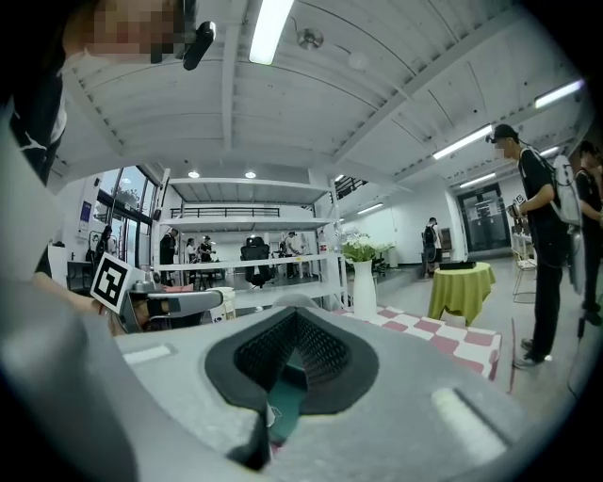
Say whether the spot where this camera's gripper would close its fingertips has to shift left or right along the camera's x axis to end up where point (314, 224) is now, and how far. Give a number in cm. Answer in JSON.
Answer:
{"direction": "right", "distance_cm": 19.6}

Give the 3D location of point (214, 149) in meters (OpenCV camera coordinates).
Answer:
(-1.348, -1.414, 1.847)

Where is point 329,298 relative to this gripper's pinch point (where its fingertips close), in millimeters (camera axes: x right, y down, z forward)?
(431, 812, 1806)

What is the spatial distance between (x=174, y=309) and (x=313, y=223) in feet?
5.354

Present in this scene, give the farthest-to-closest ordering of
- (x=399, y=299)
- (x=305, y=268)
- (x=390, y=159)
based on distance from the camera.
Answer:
1. (x=305, y=268)
2. (x=390, y=159)
3. (x=399, y=299)

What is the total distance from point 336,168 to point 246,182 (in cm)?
193.3

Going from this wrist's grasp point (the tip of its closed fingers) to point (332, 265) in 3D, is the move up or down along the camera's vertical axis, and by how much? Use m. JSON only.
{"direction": "down", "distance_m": 0.344}

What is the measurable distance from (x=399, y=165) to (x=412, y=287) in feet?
9.469

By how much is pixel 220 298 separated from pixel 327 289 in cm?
165.4

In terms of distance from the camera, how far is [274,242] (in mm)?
6297

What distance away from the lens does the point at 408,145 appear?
206.9 cm

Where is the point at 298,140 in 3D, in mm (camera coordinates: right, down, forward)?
(-20, -1646, 2130)

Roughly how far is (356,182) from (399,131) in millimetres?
3130

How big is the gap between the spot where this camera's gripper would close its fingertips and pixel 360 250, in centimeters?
46.6

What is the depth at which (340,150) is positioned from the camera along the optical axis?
232.5 cm

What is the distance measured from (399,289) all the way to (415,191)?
2.968 meters

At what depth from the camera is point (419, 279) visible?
10.262 ft

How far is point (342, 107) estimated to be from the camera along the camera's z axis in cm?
148.6

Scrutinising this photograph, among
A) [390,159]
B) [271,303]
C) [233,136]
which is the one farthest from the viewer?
[390,159]

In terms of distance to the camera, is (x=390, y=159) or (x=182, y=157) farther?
(x=390, y=159)

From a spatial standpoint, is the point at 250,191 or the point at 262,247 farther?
the point at 262,247

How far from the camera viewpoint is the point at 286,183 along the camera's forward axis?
5.164 ft

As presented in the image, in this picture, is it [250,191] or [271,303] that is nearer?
[271,303]

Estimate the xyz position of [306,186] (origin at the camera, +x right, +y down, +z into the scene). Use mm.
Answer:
(88, -624, 1670)

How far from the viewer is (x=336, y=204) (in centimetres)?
176.2

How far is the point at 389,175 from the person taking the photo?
3218 mm

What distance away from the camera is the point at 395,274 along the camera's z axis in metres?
3.254
